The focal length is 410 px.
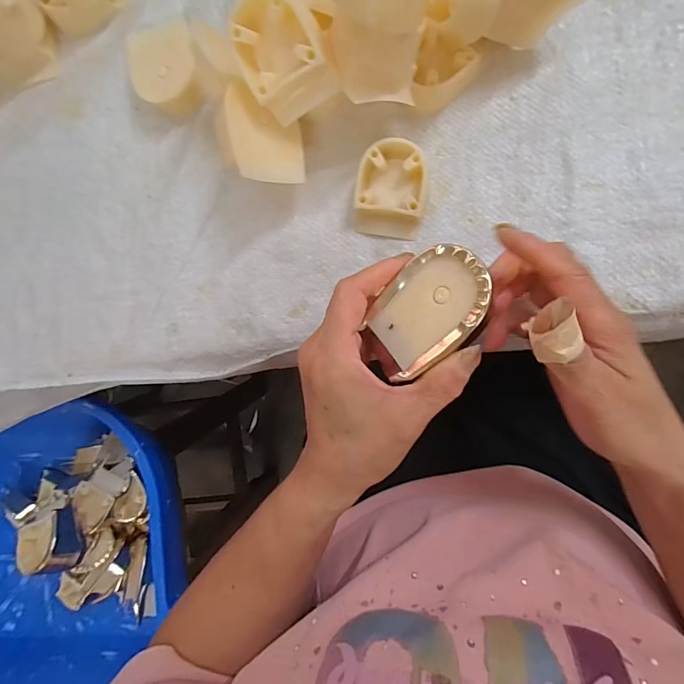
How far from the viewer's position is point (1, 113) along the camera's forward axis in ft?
1.106

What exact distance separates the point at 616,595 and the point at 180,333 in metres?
0.305

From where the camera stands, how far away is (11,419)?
364 mm

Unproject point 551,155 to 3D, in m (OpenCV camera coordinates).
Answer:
(0.139, -0.124, 0.255)

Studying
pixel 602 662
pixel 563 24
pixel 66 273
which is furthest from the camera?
pixel 66 273

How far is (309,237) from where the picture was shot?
0.289 metres

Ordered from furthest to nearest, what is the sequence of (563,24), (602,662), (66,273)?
(66,273), (563,24), (602,662)

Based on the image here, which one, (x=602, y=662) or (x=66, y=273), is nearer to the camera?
(x=602, y=662)

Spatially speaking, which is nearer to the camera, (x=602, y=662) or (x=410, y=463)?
(x=602, y=662)

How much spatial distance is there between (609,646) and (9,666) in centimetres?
79.8

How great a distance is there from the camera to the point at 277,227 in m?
0.292

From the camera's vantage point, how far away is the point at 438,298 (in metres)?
0.202

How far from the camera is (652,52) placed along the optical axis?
24.0cm

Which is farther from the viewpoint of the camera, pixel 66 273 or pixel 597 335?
pixel 66 273

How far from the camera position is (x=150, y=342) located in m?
0.311

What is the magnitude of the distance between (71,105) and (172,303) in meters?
0.180

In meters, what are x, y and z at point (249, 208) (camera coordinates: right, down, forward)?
(-0.066, -0.098, 0.295)

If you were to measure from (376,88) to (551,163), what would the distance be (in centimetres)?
12.5

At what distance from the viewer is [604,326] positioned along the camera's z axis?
183 mm

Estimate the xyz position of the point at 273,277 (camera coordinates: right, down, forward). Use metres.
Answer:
(-0.048, -0.047, 0.294)

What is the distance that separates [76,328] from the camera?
0.321 metres

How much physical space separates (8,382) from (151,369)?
111 millimetres

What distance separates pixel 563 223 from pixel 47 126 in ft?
1.290
